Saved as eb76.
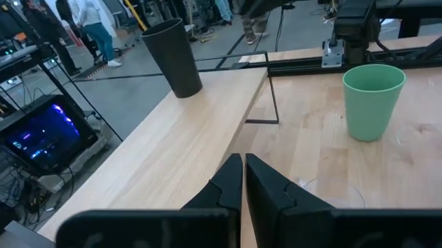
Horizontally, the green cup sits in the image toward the right.
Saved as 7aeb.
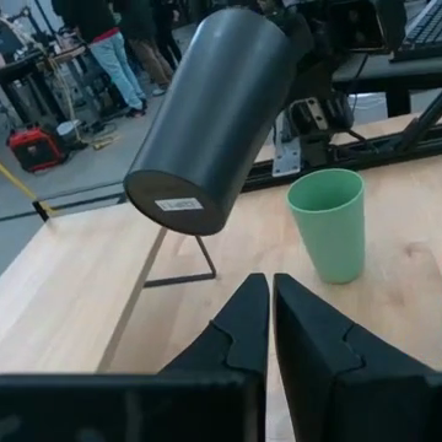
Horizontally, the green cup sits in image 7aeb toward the right.
